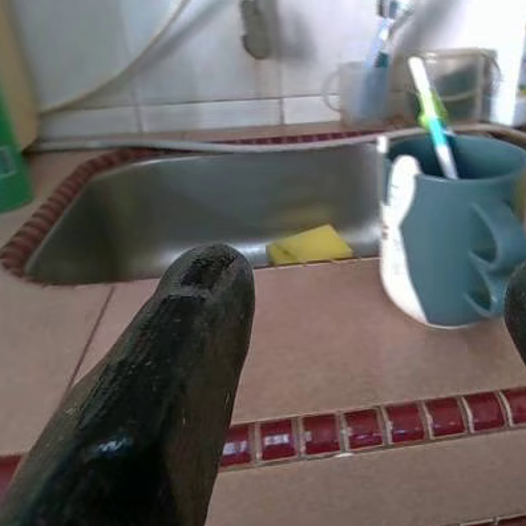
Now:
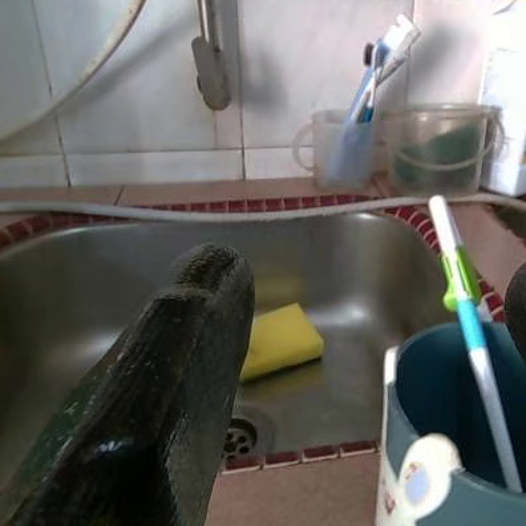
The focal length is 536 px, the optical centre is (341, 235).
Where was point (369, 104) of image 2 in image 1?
[385, 50]
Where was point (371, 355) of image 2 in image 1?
hidden
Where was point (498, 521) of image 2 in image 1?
[444, 204]
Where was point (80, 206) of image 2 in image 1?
[153, 142]
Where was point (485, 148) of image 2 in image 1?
[484, 84]
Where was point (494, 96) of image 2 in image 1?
[491, 41]
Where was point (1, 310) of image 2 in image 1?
[99, 216]
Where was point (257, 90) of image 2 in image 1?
[291, 47]
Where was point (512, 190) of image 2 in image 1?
[509, 121]
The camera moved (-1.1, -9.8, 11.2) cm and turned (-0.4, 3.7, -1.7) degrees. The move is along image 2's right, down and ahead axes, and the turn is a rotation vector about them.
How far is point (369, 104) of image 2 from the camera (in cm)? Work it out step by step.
Same point in image 1: (385, 50)
Lens distortion: small
With the camera's turn undone = (385, 50) rotated by (0.4, -3.7, 1.7) degrees = (356, 47)
Disparity in y = 47 − 104 = -57 px
Pixels from centre = 47 − 235 = -188 px
Depth = (focal length × move down − pixels from centre × move ahead) / disparity = (536 × (-9.8) − (-188) × 11.2) / (-57) = (-5252.8 − (-2105.6)) / (-57) = -3147.2 / (-57) = 55.2 cm
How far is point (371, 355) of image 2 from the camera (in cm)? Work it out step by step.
Same point in image 1: hidden, so can't triangulate
Depth ≈ 58.1 cm
